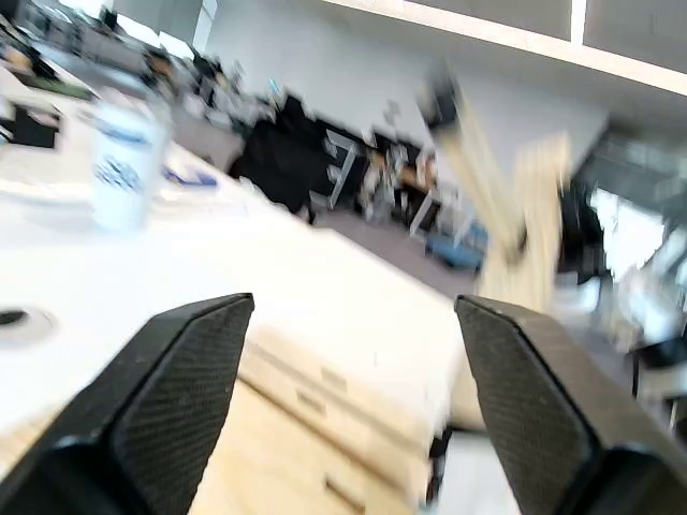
Given the spot at pixel (112, 151) and the spot at pixel (494, 436), the farther one from the lens is the spot at pixel (112, 151).
The distance from the spot at pixel (174, 347) to the spot at pixel (22, 352) is 299mm.
Of the spot at pixel (108, 151) and the spot at pixel (20, 338), the camera is farther from the spot at pixel (108, 151).
The distance of the spot at pixel (108, 151) from the spot at pixel (20, 338) is about 259mm.
Relative to the camera, the spot at pixel (22, 352) sits at a depth of 252mm.
In the real scene, the spot at pixel (112, 151) and the spot at pixel (494, 436) are separated by 512mm, point to point.
The camera sees the spot at pixel (174, 347) at a depth of 60mm.
The spot at pixel (177, 455) sits 60mm from the camera.
